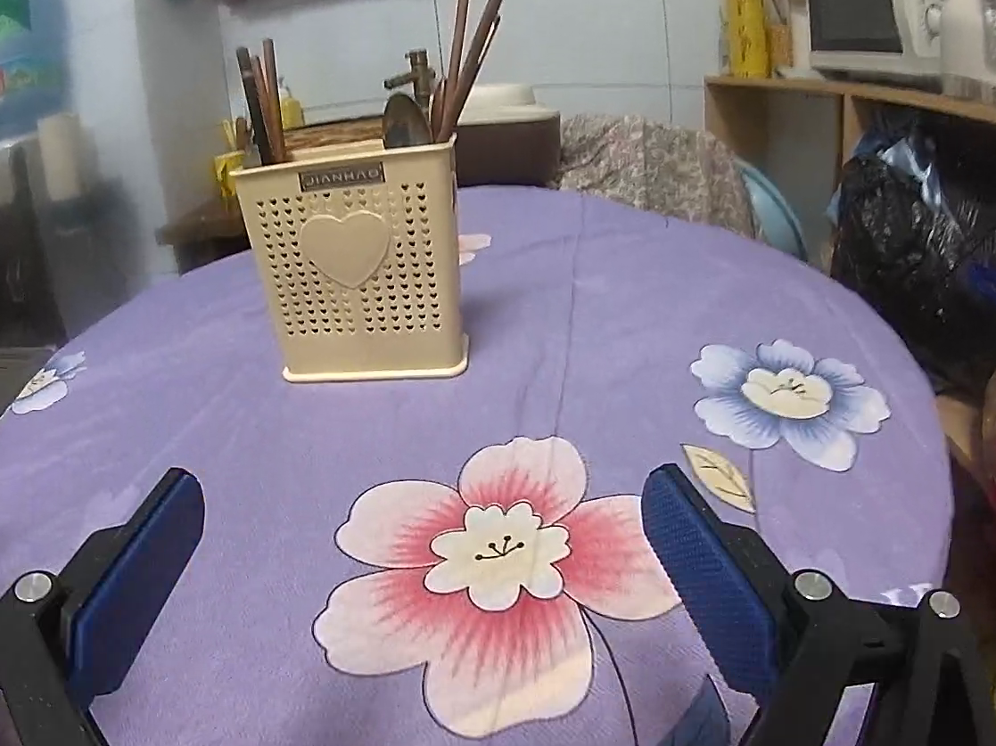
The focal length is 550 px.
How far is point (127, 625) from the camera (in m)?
0.07
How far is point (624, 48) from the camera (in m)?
1.21
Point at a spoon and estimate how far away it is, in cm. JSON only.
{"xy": [403, 124], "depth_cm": 35.7}
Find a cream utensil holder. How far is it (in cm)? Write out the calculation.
Location: (349, 228)
Edges: (259, 269), (457, 256)
Size in pixels = sqrt((457 - 259)^2 + (269 - 256)^2) = 198 px
Real size ≈ 13.0 cm
Distance from the camera = focal length * real size / size in pixels = 550 * 13.0 / 198 = 36.1 cm
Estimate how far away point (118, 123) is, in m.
1.01
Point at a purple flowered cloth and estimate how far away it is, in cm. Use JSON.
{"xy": [423, 662], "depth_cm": 17.7}
